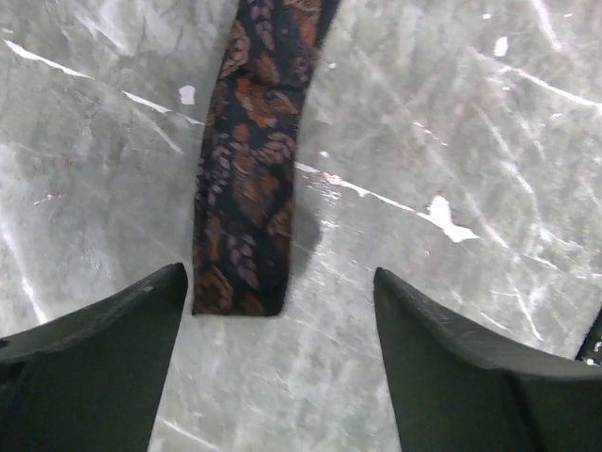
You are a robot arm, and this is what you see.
- Given the spot at pixel x=150, y=202 and the spot at pixel x=134, y=351, return the one farther from the camera. Reply in plain English.
- The spot at pixel x=150, y=202 sits farther back.
- Guess how far the spot at pixel x=168, y=96 is from the lens. Measure in cm. Round it. Reply in plain English.
- Close to 16 centimeters.
- Checking: how far is the spot at pixel x=506, y=427 from my camera right now (cm)? Round it. Reply in plain English.
- Depth: 6 centimeters.
- Which of these two is further from the camera: the spot at pixel x=131, y=68, the spot at pixel x=421, y=41? Reply in plain English.
- The spot at pixel x=421, y=41 sits farther back.
- What's the distance between the spot at pixel x=506, y=427 and the spot at pixel x=421, y=41 (cm)? Round it. Reply in plain English.
- Looks like 16 centimeters.
- camera to the spot at pixel x=449, y=121 distance pls
Measure in cm. Round it. Reply in plain English.
- The spot at pixel x=449, y=121 sits about 19 centimeters away.
